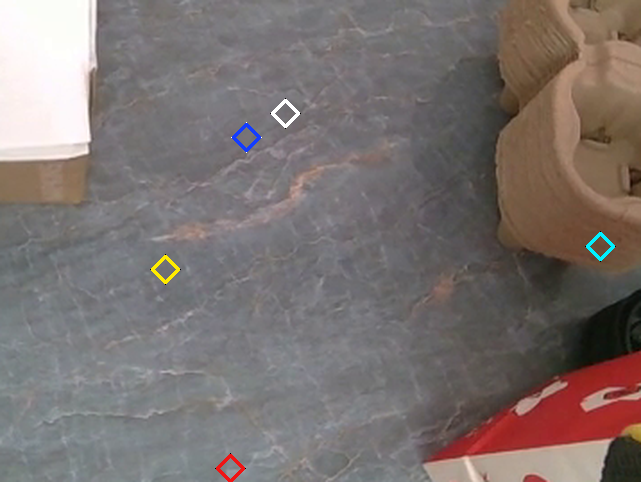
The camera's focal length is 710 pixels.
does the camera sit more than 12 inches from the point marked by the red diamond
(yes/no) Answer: Yes
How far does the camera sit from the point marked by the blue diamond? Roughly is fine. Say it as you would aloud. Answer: Eighteen inches
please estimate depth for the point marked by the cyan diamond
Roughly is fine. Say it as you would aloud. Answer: Sixteen inches
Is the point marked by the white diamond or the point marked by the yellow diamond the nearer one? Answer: The point marked by the yellow diamond
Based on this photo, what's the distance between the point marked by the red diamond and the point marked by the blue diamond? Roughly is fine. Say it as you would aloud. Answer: Eight inches
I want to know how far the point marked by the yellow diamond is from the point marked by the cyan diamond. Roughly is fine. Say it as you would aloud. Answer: Ten inches
